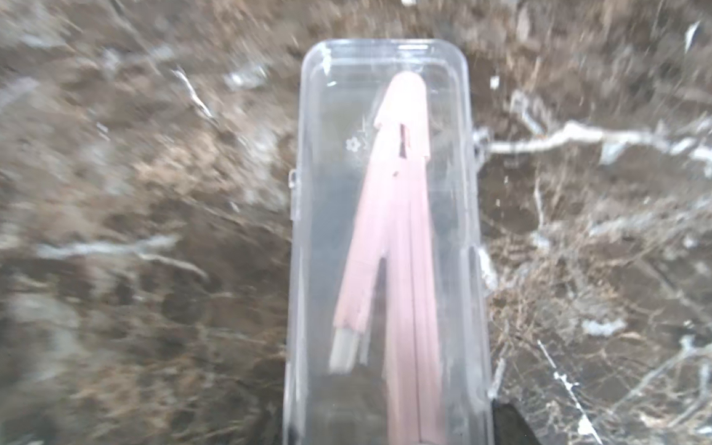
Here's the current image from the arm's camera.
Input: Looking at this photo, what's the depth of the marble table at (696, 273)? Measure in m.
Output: 0.147 m from the camera.
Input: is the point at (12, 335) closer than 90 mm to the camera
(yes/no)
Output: No.
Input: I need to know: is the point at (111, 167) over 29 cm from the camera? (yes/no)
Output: No.
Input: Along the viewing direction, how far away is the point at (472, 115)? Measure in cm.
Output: About 16.6 cm.
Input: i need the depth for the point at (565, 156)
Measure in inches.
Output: Estimated at 6.3 in.
